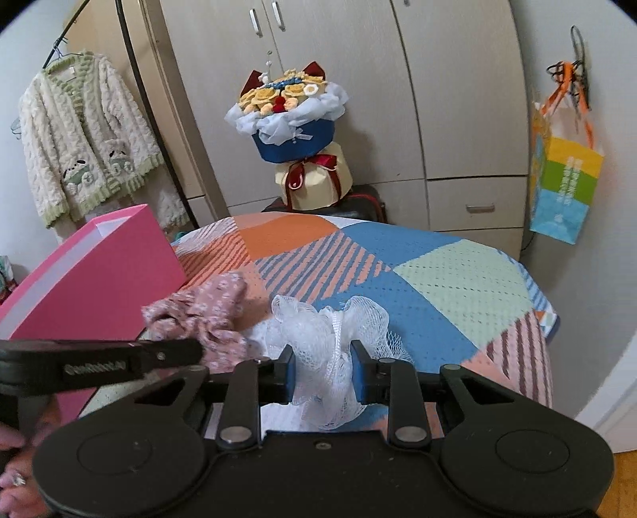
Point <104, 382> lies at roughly 10.0 centimeters from the camera.
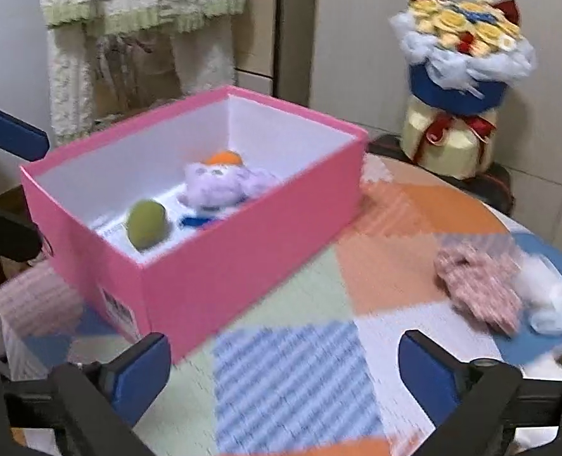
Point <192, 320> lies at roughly 35.3 centimeters from the camera.
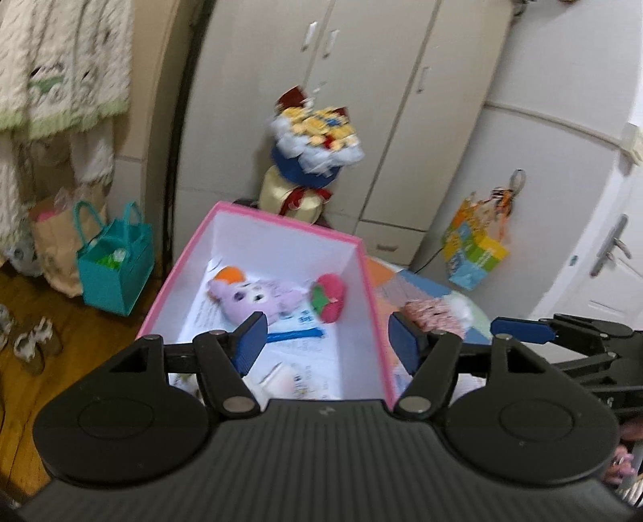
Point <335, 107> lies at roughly 90.9 centimeters from the camera.
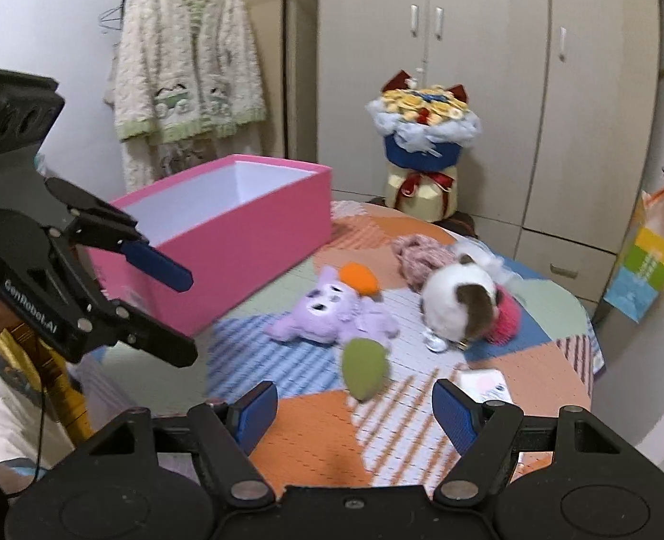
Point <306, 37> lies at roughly 115.2 centimeters from the camera.
